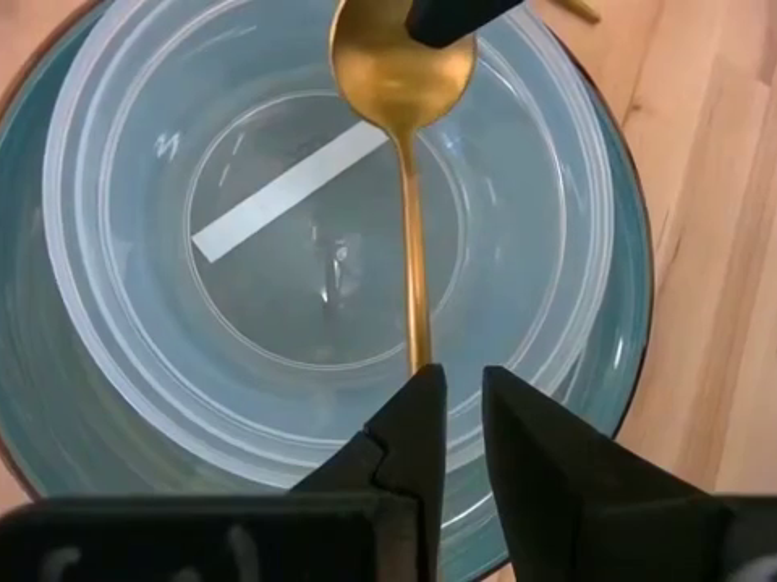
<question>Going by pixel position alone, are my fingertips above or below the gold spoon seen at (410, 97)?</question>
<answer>Below.</answer>
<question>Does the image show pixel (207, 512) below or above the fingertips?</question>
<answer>Below.</answer>
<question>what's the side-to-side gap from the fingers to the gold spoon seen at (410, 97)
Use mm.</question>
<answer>Left 12 mm.</answer>
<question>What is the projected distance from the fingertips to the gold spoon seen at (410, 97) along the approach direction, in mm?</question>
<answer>~51 mm.</answer>
